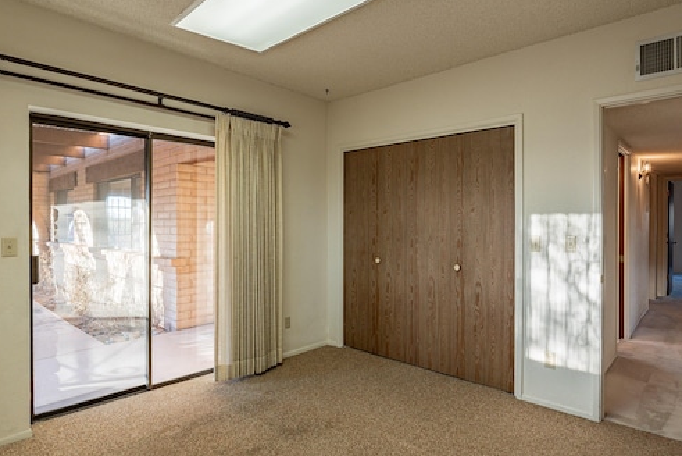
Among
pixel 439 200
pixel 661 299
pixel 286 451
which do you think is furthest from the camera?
pixel 661 299

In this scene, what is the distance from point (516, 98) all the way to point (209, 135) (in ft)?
8.30

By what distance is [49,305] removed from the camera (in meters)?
2.90

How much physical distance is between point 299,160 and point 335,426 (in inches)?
101

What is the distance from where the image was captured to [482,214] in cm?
327

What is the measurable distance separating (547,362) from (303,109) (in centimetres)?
325

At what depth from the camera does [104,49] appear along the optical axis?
2950 mm

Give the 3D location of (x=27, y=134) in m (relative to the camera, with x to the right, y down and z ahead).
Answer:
(-1.96, -0.59, 2.67)

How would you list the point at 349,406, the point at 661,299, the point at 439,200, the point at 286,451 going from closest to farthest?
the point at 286,451
the point at 349,406
the point at 439,200
the point at 661,299

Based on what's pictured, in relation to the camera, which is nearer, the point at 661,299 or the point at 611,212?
the point at 611,212

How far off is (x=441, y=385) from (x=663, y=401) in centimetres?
165

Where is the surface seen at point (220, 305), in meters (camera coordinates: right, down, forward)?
(-1.01, 0.65, 3.50)

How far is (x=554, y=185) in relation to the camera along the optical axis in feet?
9.32

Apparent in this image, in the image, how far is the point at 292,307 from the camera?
4171 millimetres

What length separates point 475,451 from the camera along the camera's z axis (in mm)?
2331

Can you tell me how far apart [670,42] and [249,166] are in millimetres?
3176

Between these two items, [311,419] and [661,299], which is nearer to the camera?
[311,419]

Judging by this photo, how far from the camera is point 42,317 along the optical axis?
2869 millimetres

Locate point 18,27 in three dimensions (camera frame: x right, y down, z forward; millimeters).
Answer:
(-1983, -1246, 2625)

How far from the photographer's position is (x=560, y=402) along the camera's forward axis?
9.26 feet

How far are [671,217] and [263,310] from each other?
9.19 metres

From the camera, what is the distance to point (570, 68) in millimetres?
2759

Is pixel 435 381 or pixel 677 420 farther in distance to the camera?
pixel 435 381
